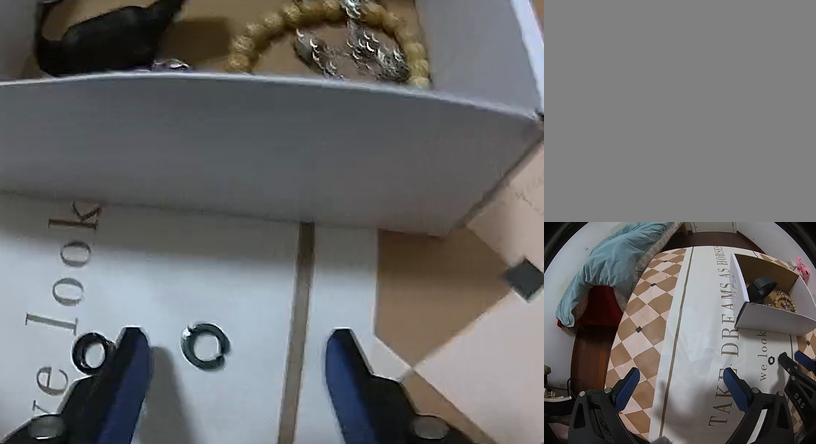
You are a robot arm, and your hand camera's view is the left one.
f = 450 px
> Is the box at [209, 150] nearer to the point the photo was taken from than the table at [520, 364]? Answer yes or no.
Yes.
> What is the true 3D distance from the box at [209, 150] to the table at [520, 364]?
11.4 cm.
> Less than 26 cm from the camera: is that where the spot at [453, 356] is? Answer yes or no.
Yes.
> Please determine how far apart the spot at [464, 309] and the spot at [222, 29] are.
13.6 cm.
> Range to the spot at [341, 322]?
13.1 cm.
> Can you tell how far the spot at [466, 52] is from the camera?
12.0 cm.
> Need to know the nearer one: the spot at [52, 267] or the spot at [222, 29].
The spot at [52, 267].
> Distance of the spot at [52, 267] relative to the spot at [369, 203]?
10.2 cm.
